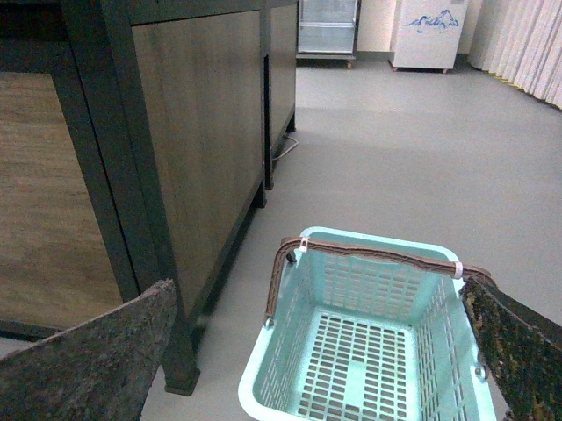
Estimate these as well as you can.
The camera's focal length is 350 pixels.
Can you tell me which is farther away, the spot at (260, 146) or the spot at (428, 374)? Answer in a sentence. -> The spot at (260, 146) is further.
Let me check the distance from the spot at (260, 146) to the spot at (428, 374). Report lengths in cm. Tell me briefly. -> About 76.4 centimeters apart.
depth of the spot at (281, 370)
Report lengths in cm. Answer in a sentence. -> Its depth is about 53.7 centimeters.
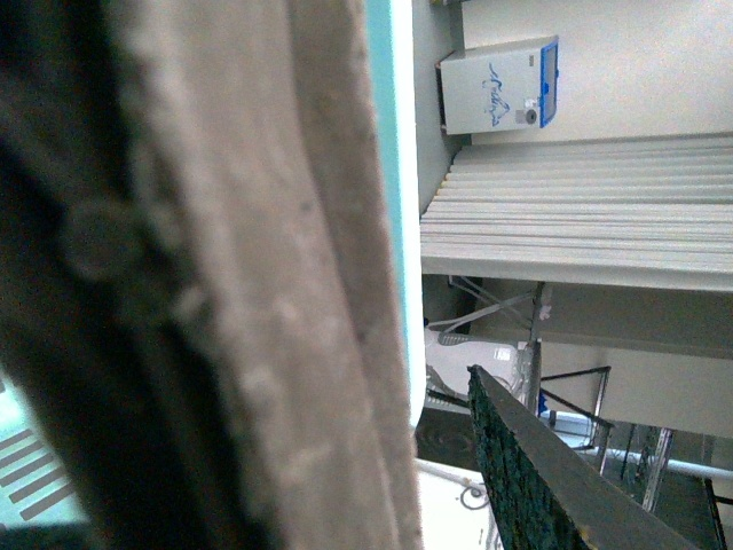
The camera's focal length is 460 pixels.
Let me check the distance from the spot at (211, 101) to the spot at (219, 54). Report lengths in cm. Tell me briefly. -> About 0.8 centimeters apart.
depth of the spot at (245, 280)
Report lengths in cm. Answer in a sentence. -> Its depth is about 7.8 centimeters.
